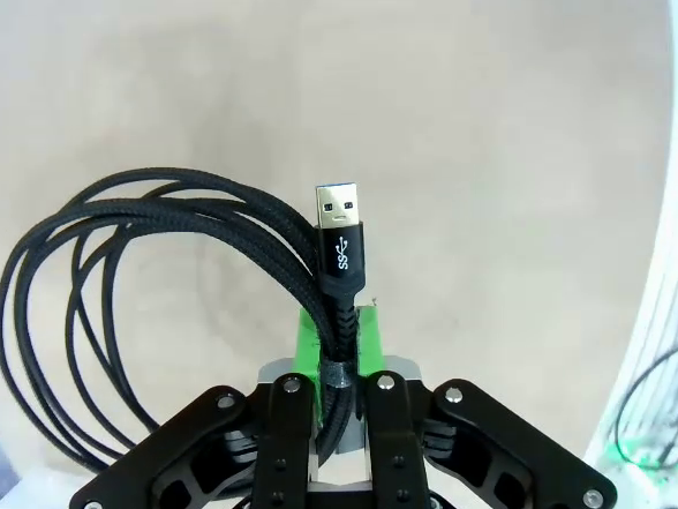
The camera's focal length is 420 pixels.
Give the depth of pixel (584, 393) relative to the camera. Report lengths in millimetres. ~269 millimetres
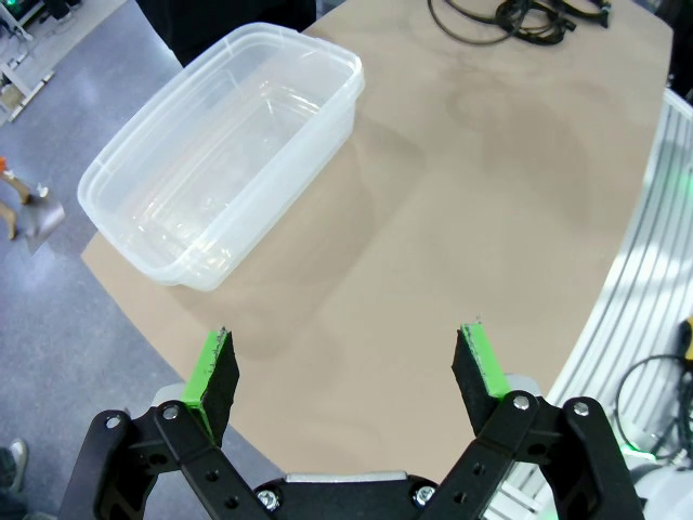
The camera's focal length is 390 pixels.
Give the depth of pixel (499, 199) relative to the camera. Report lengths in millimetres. ~456 millimetres
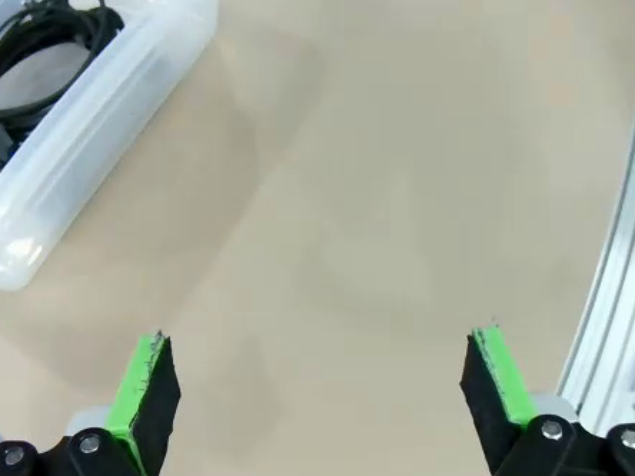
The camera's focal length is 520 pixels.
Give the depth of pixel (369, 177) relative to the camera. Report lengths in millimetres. ~391 millimetres
